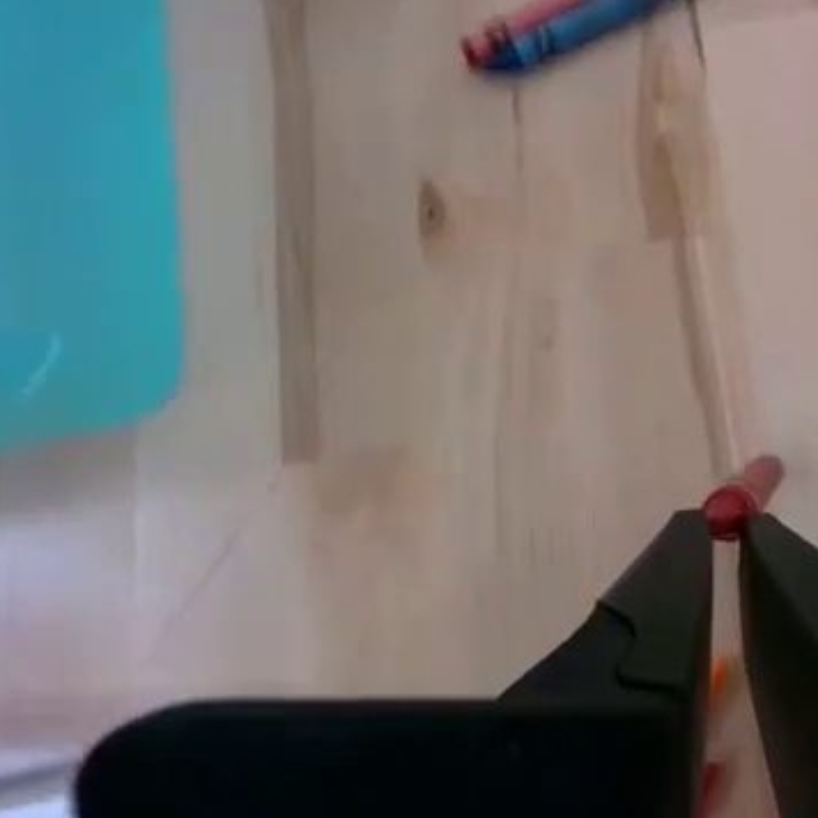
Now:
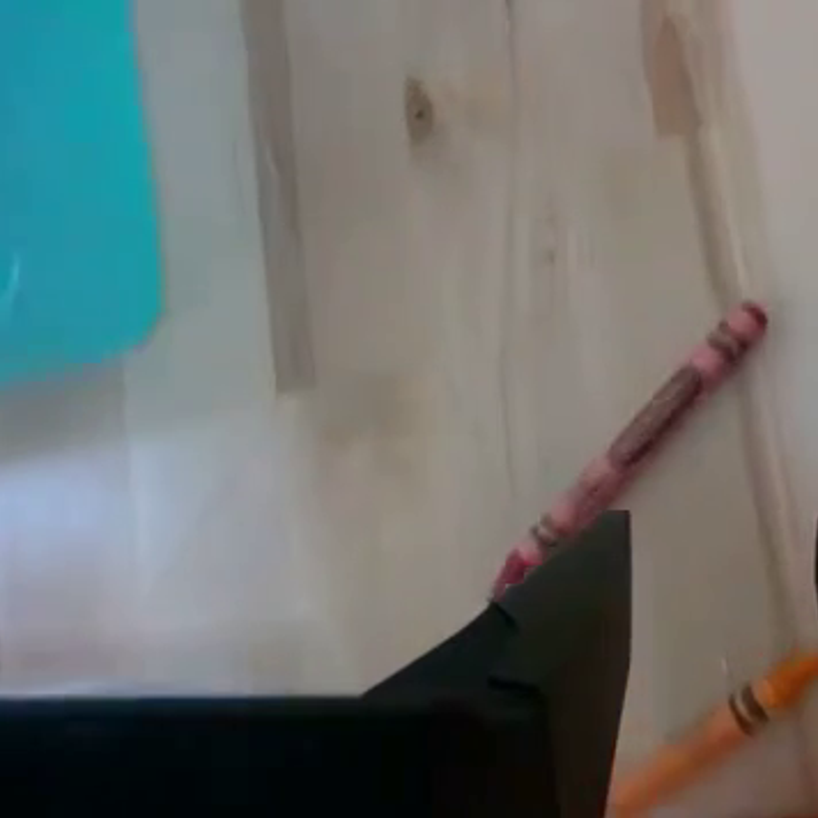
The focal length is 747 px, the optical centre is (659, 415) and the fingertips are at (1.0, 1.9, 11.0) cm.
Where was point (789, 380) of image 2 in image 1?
[763, 466]
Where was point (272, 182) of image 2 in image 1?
[290, 271]
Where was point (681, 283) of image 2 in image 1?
[666, 372]
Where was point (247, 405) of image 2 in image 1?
[253, 473]
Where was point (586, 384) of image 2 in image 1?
[574, 462]
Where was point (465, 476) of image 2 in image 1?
[459, 546]
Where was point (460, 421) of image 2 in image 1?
[456, 494]
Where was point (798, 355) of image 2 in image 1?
[772, 443]
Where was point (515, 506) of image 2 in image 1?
[506, 577]
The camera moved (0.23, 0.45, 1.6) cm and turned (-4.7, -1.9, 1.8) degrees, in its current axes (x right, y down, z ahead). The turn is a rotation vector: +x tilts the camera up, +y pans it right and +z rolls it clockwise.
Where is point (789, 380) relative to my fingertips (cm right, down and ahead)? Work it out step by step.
Same point in image 1: (763, 466)
Lens distortion: small
Without the rotation = (763, 466) rotated by (4.7, 1.9, -1.8) degrees = (789, 401)
Parallax in y = 401 − 380 = 21 px
Pixels from centre = 401 − 415 = -14 px
Depth = (focal length × move down − pixels from centre × move ahead) ÷ parallax = (747 × 0.45 − (-14) × 1.6) ÷ 21 = (336.15 − (-22.4)) ÷ 21 = 358.55 ÷ 21 = 17.1 cm
Right of the camera = (x − centre x) × depth ÷ focal length = (789 − 659) × 17.1 ÷ 747 = 3.0 cm
Down from the camera = (y − centre y) × depth ÷ focal length = (380 − 415) × 17.1 ÷ 747 = -0.8 cm
From the fingertips = (right, down, depth) − fingertips = (3.0, -0.8, 17.1) − (1.0, 1.9, 11.0) = (2.0, -2.7, 6.1) cm
Is that point where the fingertips would close? no
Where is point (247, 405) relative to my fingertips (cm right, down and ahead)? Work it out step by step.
Same point in image 1: (253, 473)
Lens distortion: small
Without the rotation = (253, 473) rotated by (4.7, 1.9, -1.8) degrees = (287, 423)
Parallax in x = 287 − 247 = 40 px
Pixels from centre = 287 − 659 = -372 px
Depth = (focal length × move right − pixels from centre × move ahead) ÷ parallax = (747 × 0.23 − (-372) × 1.6) ÷ 40 = (171.81 − (-595.2)) ÷ 40 = 767.01 ÷ 40 = 19.2 cm
Right of the camera = (x − centre x) × depth ÷ focal length = (247 − 659) × 19.2 ÷ 747 = -10.6 cm
Down from the camera = (y − centre y) × depth ÷ focal length = (405 − 415) × 19.2 ÷ 747 = -0.3 cm
From the fingertips = (right, down, depth) − fingertips = (-10.6, -0.3, 19.2) − (1.0, 1.9, 11.0) = (-11.6, -2.2, 8.2) cm
Is that point where the fingertips would close? no
